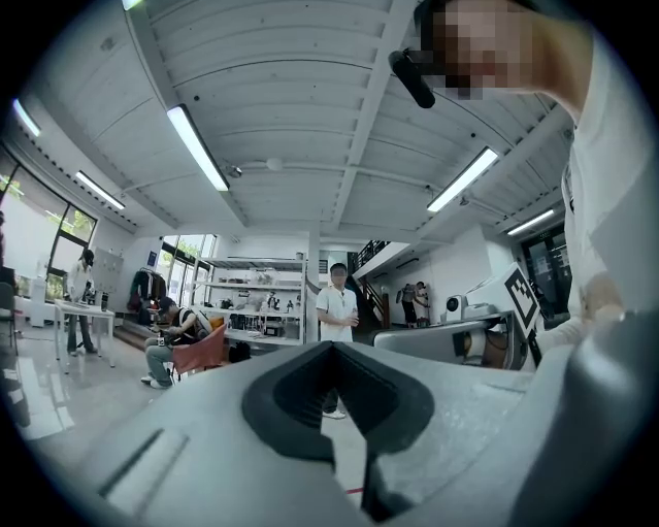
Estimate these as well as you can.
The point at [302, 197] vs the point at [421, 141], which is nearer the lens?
The point at [421, 141]
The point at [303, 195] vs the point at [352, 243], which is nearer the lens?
The point at [303, 195]
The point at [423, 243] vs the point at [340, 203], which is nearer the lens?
The point at [340, 203]
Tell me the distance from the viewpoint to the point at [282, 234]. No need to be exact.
Approximately 3.4 m
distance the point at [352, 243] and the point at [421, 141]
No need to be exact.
Approximately 6.8 m
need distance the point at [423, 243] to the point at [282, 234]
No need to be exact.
Approximately 4.0 m
